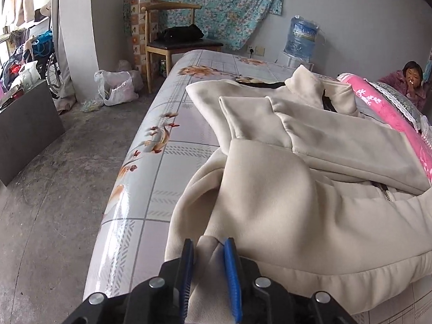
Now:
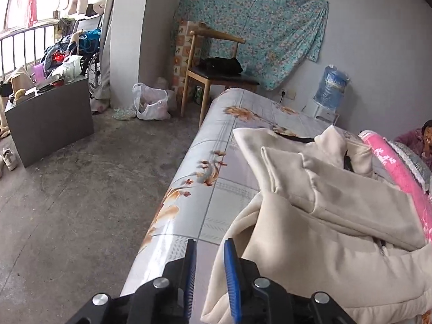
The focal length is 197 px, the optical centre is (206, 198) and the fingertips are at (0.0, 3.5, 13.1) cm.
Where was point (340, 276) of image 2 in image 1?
[342, 231]
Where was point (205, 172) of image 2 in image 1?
[153, 138]
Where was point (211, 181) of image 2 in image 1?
[160, 147]
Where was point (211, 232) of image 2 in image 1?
[160, 207]
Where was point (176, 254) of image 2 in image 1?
[122, 242]
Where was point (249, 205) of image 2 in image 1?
[205, 164]
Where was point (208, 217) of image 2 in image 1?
[156, 189]
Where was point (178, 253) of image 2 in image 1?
[124, 240]
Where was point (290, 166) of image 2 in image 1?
[255, 112]
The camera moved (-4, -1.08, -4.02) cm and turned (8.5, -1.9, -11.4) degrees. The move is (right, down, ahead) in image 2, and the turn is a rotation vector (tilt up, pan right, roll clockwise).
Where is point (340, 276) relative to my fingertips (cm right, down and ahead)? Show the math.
In image 1: (342, 231)
Lens distortion: too large to triangulate
Depth ≈ 16.9 cm
Right of the camera ≈ 15.0 cm
Down from the camera ≈ 8.6 cm
Offset = (right, down, depth) - fingertips = (15.0, 8.6, 16.9) - (0.0, 3.5, 13.1) = (15.0, 5.1, 3.8) cm
Is that point where the fingertips would close? no
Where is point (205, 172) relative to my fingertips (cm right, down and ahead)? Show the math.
In image 1: (153, 138)
Lens distortion: small
With the camera's turn undone = (153, 138) rotated by (-8.5, 1.9, 11.4) degrees = (171, 161)
Disparity in x = 171 - 205 = -34 px
Pixels from centre = 171 - 206 = -35 px
Depth = (focal length · move right - pixels from centre · move ahead) / disparity = (197 · (-4) - (-35) · (-4.02)) / (-34) = (-788 - 140.7) / (-34) = -928.7 / (-34) = 27.3 cm
Right of the camera = (x - centre x) · depth / focal length = (205 - 206) · 27.3 / 197 = -0.1 cm
Down from the camera = (y - centre y) · depth / focal length = (172 - 198) · 27.3 / 197 = -3.6 cm
Offset = (right, down, depth) - fingertips = (-0.1, -3.6, 27.3) - (0.0, 3.5, 13.1) = (-0.1, -7.1, 14.2) cm
Is that point where the fingertips would close? no
